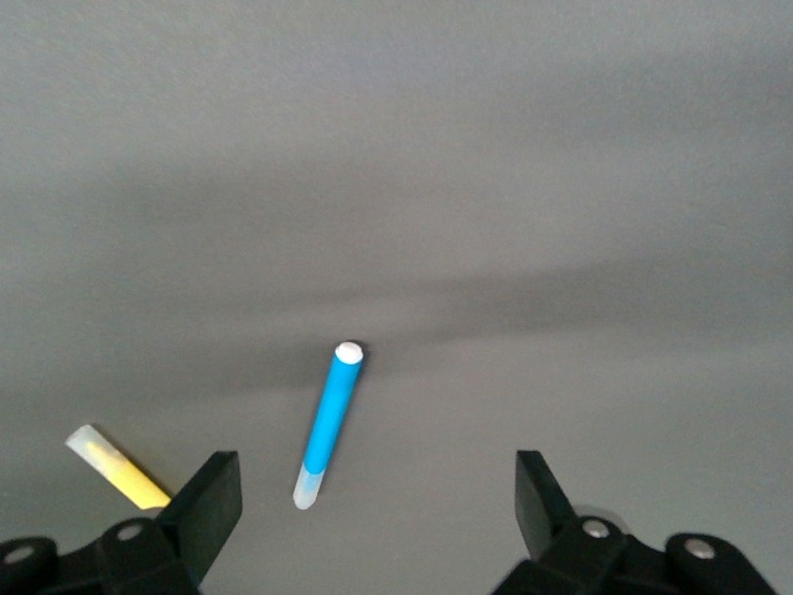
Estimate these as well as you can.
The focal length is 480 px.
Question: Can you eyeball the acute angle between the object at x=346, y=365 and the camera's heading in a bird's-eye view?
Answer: 15 deg

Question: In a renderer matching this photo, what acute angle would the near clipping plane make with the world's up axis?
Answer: 62 deg

